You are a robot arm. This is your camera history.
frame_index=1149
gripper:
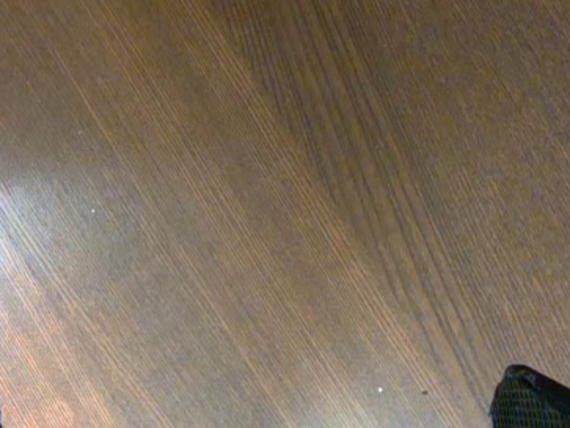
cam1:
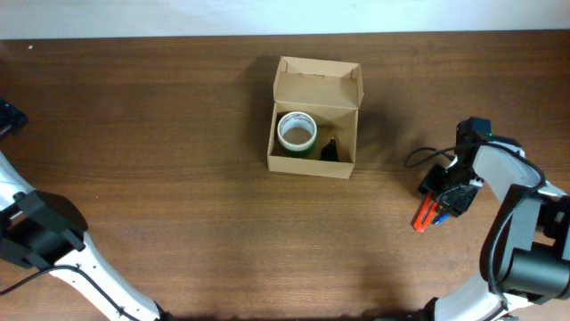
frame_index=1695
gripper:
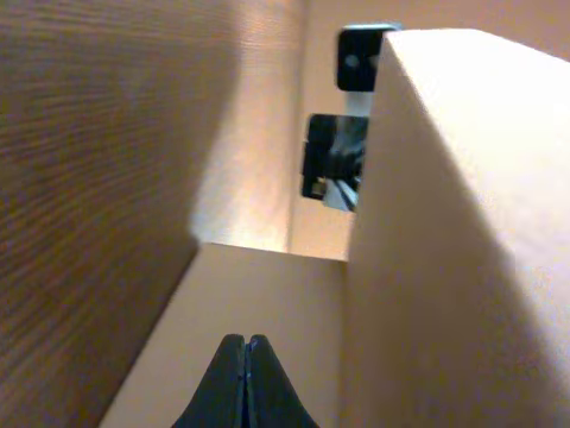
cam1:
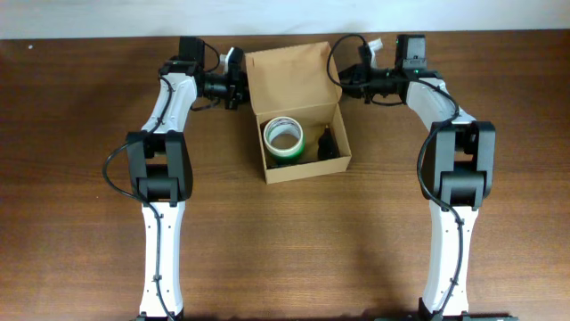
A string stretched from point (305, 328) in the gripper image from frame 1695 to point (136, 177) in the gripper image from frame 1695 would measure 0.115m.
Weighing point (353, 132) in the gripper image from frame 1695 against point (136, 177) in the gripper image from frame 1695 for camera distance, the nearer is point (136, 177) in the gripper image from frame 1695.
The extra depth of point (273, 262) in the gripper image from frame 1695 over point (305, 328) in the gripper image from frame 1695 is 0.043m.
